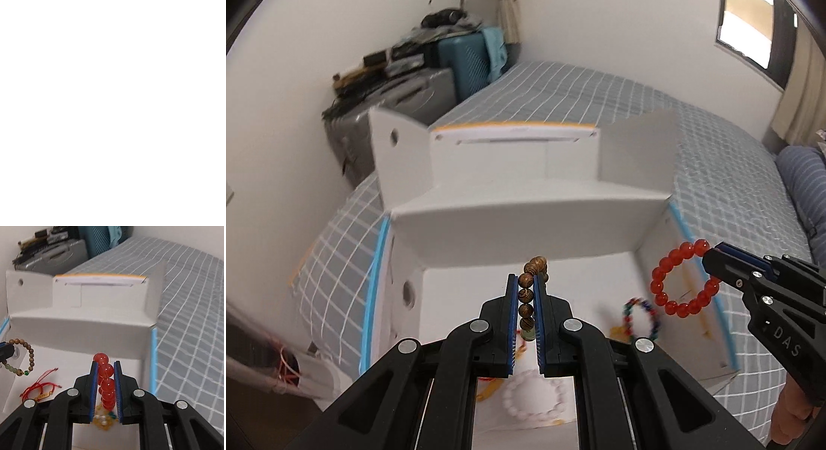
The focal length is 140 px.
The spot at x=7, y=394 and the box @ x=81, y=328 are 275 mm apart.
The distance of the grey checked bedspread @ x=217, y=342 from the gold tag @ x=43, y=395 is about 505 mm.
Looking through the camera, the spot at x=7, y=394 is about 272 mm away.
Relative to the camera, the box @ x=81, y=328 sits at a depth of 273 mm.
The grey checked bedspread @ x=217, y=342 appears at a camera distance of 347 mm.
